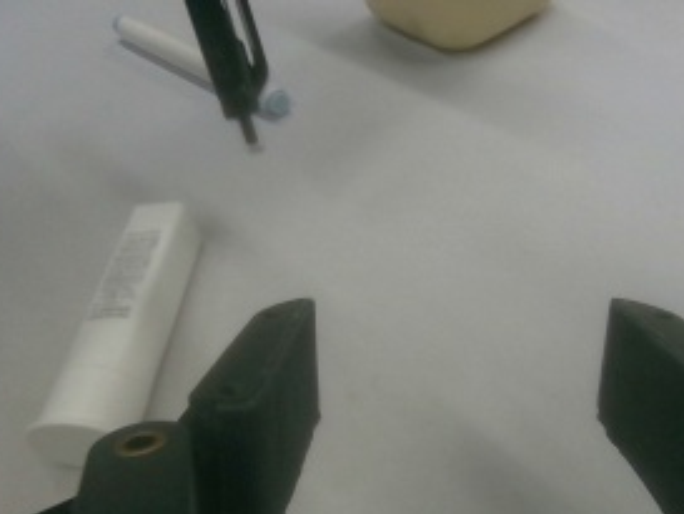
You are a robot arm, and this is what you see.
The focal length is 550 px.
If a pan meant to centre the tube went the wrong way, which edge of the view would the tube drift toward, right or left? left
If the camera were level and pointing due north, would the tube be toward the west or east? west
